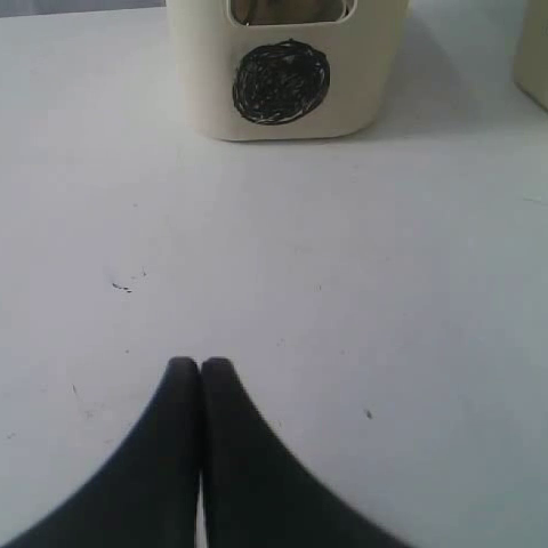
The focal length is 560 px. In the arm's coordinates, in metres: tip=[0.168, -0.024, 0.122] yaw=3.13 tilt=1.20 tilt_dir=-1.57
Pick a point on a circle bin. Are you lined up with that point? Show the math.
Circle bin: pixel (285, 114)
Spot straight below the gripper: below the image
Gap right in the image ≈ 0.060 m
Gap up in the image ≈ 0.277 m
Image right, in the arm's axes = (cos(yaw), sin(yaw)) = (cos(3.13), sin(3.13)) = (-1.000, 0.012)
Image up, in the arm's axes = (-sin(yaw), cos(yaw)) = (-0.012, -1.000)
Move = gap right × image right + gap up × image up = 0.060 × (-1.000, 0.012) + 0.277 × (-0.012, -1.000) = (-0.063, -0.276) m
New position = tip + move = (0.168, -0.024) + (-0.063, -0.276) = (0.105, -0.300) m
Distance to move = √((-0.063)² + (-0.276)²) = 0.283 m
Lined up (within 0.02 m)? 0.283 ≥ 0.02, so no
